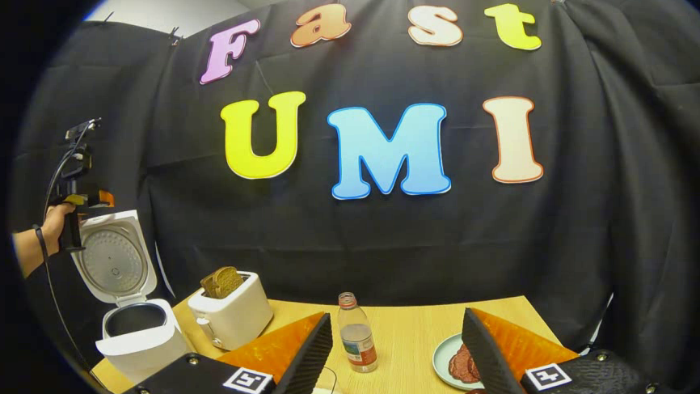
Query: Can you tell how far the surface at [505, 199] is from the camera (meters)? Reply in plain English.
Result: The depth of the surface at [505, 199] is 0.649 meters.
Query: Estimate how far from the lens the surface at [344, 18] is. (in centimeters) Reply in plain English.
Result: From the lens, the surface at [344, 18] is about 72.7 centimeters away.
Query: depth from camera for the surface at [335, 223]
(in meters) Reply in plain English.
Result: The z-distance from the camera to the surface at [335, 223] is 0.760 meters.
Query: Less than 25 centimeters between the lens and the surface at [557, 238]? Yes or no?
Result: no
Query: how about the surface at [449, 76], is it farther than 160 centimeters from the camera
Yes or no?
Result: no
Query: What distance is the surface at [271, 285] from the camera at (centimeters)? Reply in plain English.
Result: In this image, the depth of the surface at [271, 285] is roughly 82.0 centimeters.
